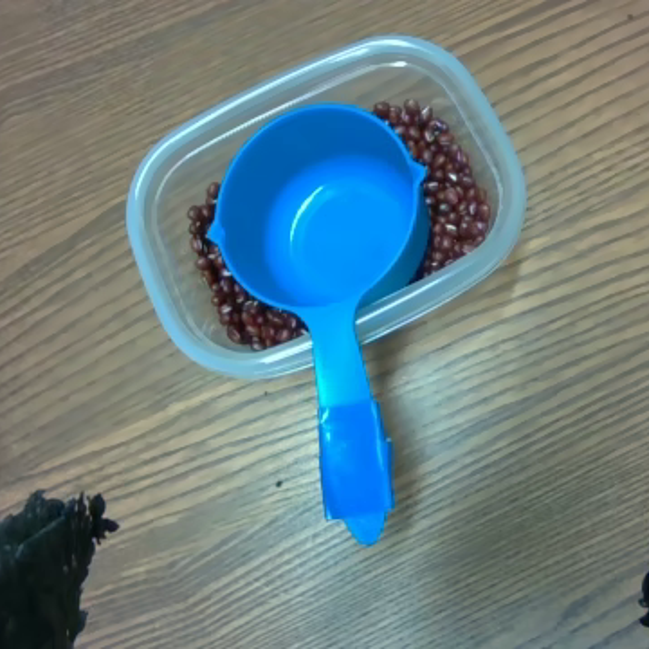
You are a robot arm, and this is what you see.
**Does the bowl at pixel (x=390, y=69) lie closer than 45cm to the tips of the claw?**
yes

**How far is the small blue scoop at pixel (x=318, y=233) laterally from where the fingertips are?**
Close to 3.0cm left.

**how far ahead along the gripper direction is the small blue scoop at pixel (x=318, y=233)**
I'd say 20.0cm.

